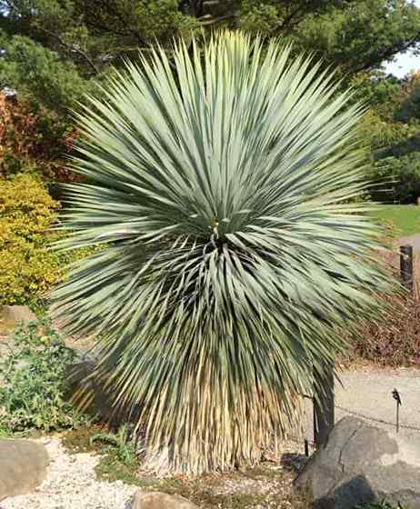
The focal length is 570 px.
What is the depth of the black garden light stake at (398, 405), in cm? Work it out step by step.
Opposite edges: (393, 388), (398, 431)
True size ≈ 25.3 cm
Apparent size = √((398 − 393)² + (431 − 388)²) = 43 px
Depth = focal length × true size / apparent size = 570 × 25.3 / 43 = 335.4 cm
